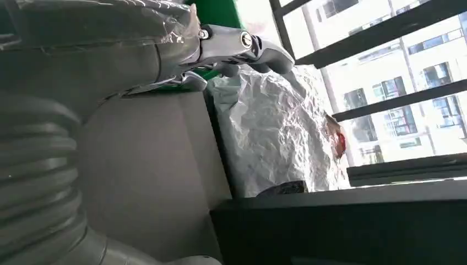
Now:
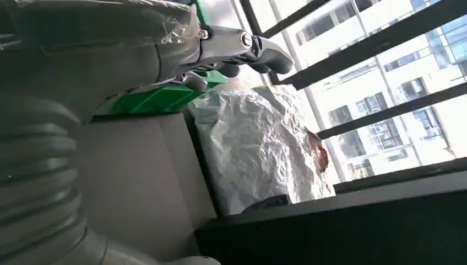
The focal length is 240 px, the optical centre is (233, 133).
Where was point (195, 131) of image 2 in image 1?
[214, 111]
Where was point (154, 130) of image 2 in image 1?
[174, 108]
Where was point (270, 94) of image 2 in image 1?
[292, 75]
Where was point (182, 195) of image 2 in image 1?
[199, 176]
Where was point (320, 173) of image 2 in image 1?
[336, 159]
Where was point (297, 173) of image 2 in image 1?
[314, 158]
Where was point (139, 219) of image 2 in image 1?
[158, 199]
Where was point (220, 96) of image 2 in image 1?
[240, 75]
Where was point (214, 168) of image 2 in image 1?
[231, 150]
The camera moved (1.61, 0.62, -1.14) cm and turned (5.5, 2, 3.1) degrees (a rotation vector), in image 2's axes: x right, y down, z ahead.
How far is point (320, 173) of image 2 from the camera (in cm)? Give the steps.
Same point in image 1: (336, 159)
Lens distortion: small
Without the rotation = (336, 159) rotated by (-5.5, -2, -3.1) degrees = (329, 177)
Disparity in x = 329 − 320 = 9 px, too small to triangulate
Estimated depth ≈ 50.2 cm
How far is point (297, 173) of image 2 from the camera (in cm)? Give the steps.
Same point in image 1: (314, 158)
Lens distortion: small
Without the rotation = (314, 158) rotated by (-5.5, -2, -3.1) degrees = (308, 177)
Disparity in x = 308 − 297 = 11 px
Pixels from centre = 308 − 233 = 75 px
Depth = (focal length × move right − pixels from centre × move ahead) ÷ disparity = (240 × 1.61 − 75 × (-1.14)) ÷ 11 = (386.4 − (-85.5)) ÷ 11 = 471.9 ÷ 11 = 42.9 cm
